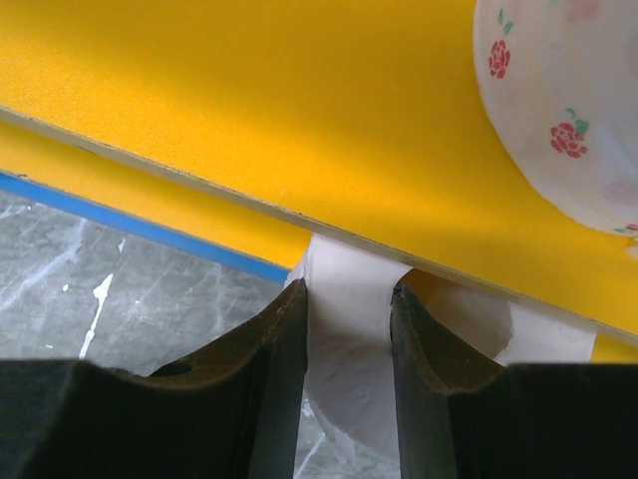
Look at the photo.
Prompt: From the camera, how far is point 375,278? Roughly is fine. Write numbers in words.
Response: fourteen centimetres

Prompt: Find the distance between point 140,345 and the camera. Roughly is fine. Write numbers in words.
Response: thirty-six centimetres

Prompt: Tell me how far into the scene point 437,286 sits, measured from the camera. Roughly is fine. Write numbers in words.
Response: fifteen centimetres

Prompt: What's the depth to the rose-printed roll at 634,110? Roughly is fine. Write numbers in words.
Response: seven centimetres

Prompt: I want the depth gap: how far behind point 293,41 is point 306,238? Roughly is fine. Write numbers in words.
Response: twelve centimetres

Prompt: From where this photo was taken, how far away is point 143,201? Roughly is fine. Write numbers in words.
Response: twenty-four centimetres

